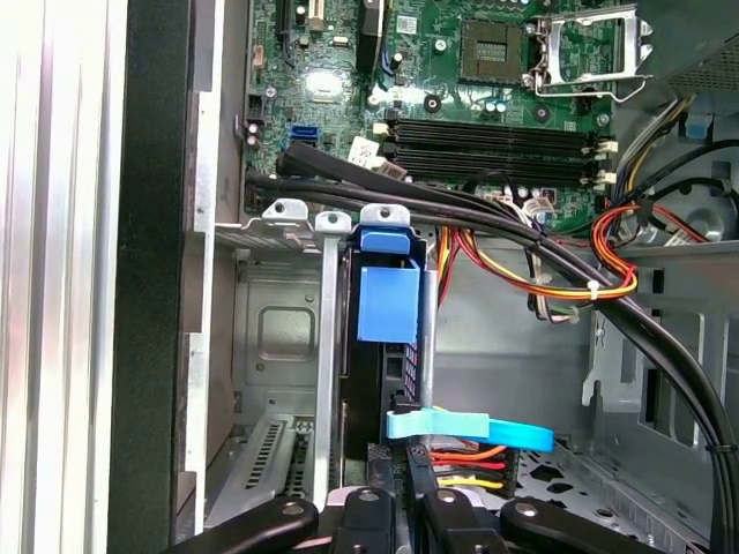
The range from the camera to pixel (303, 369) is 31.1 cm.
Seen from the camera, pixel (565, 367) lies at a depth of 33.1 cm.
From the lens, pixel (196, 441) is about 14.6 cm away.
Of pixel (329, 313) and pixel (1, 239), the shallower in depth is pixel (329, 313).
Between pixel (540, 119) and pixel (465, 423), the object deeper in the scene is pixel (540, 119).
